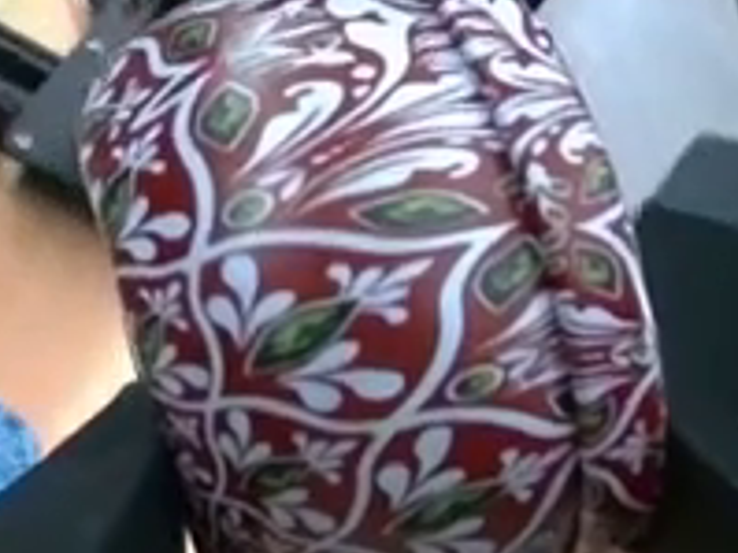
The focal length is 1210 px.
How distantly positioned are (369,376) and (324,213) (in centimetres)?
1.2

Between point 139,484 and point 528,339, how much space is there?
2.9 cm

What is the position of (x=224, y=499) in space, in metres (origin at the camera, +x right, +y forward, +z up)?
(-0.011, 0.089, -0.016)

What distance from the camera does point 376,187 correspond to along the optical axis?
3.36 inches

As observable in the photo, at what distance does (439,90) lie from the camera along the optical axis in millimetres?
89

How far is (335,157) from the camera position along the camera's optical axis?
0.086 meters

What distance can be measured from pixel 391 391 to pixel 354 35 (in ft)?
0.090

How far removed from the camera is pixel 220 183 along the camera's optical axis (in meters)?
0.088

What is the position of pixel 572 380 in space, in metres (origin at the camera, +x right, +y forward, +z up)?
(0.015, 0.089, -0.008)

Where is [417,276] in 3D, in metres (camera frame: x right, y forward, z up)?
(0.003, 0.085, 0.000)

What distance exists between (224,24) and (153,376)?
2.9cm

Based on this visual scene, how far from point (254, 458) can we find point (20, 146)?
526 millimetres

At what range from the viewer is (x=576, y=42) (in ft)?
10.874

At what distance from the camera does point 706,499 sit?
8.9cm

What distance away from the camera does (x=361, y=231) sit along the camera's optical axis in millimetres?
85

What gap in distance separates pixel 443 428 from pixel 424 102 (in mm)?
24

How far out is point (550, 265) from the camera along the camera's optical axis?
0.087 m

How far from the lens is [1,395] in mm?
508
